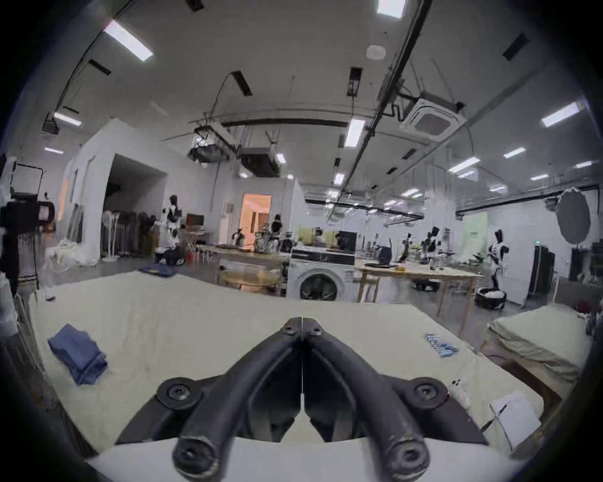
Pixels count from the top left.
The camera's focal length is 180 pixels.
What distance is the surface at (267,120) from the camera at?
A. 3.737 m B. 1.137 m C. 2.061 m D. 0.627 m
A
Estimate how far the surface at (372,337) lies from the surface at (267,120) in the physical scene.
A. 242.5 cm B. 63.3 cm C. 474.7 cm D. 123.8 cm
C
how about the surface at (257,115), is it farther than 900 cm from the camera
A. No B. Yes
A
